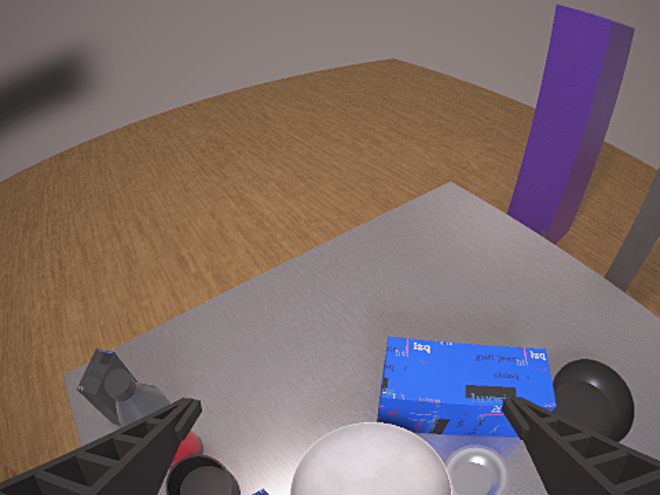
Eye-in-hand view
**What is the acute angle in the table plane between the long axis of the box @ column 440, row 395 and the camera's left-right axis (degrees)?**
11 deg.

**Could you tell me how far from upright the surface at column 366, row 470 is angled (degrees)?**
63 deg.

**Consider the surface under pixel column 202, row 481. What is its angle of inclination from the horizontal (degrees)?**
0 deg.

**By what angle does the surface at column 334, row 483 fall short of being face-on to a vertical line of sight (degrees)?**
30 deg.

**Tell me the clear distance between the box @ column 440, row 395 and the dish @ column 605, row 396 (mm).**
25mm.

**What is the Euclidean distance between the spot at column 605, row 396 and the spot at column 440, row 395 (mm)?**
311mm.

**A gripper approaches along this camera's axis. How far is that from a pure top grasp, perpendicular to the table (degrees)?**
49 deg.

